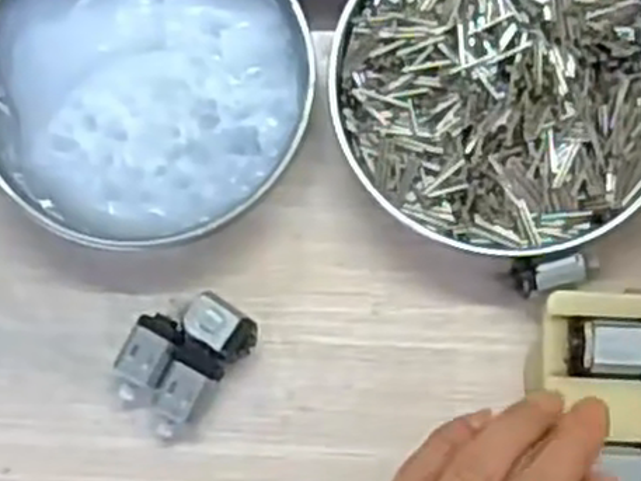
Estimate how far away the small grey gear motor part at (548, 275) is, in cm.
37.6
